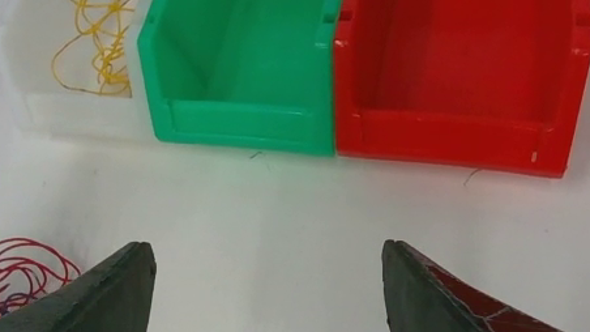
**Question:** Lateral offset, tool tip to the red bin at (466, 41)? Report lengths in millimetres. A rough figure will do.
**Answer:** 127 to the right

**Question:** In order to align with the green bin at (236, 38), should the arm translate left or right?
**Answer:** left

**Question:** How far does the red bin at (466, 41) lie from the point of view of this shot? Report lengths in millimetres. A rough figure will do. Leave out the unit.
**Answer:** 358

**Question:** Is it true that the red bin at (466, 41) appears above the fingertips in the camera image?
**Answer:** yes

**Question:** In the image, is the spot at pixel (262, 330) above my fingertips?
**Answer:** no

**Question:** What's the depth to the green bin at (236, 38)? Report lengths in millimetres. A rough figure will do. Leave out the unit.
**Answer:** 415

